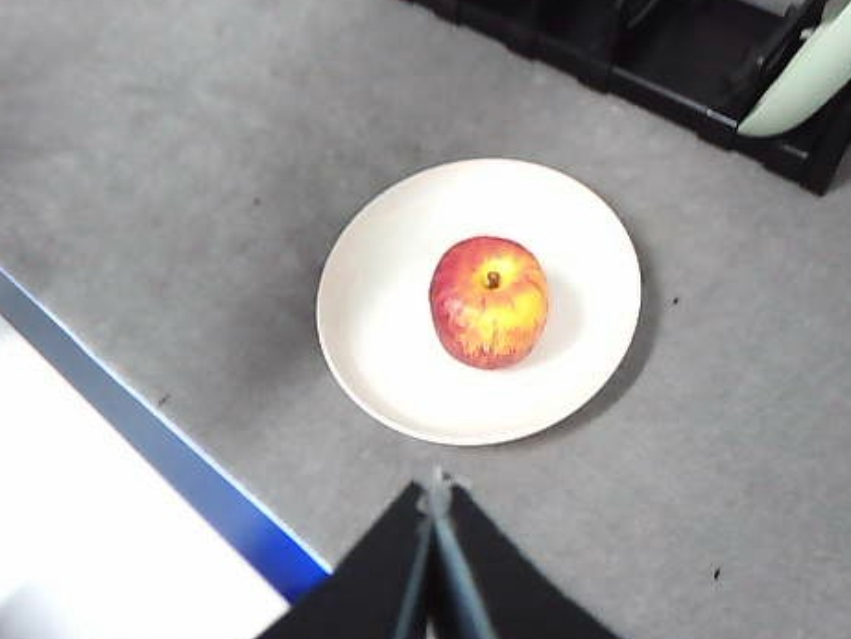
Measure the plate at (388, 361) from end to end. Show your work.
Physical span ≈ 19.8 cm
Edge pixels: (318, 301), (639, 301)
Span in the image = 639 - 318 = 321 px
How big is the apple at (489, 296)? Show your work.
Physical span ≈ 7.5 cm
Edge pixels: (489, 237), (489, 368)
Span in the image = 368 - 237 = 131 px
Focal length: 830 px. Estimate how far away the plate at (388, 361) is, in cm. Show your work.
Depth = focal length · physical span / span in the image = 830 · 19.8 / 321 = 51.2 cm
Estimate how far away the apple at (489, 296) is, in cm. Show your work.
Depth = focal length · physical span / span in the image = 830 · 7.5 / 131 = 47.5 cm
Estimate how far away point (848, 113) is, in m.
0.465
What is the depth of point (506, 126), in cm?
59.5
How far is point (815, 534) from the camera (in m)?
0.439
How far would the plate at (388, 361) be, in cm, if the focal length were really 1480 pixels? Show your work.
Depth = focal length · physical span / span in the image = 1480 · 19.8 / 321 = 91.3 cm
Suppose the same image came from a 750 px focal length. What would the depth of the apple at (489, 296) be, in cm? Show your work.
Depth = focal length · physical span / span in the image = 750 · 7.5 / 131 = 42.9 cm
